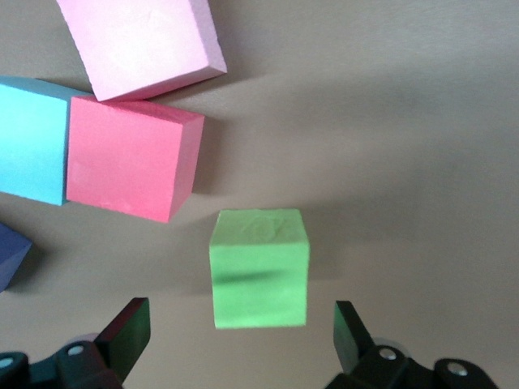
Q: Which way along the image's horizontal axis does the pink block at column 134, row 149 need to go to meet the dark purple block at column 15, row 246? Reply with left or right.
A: left
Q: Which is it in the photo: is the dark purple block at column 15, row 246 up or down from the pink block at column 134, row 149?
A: down
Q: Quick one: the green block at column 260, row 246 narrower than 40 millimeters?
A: no
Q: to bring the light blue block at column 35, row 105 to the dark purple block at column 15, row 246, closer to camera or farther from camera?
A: farther
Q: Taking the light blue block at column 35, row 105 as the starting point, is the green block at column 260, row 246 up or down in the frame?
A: down
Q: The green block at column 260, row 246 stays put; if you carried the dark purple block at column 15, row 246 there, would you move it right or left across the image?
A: right
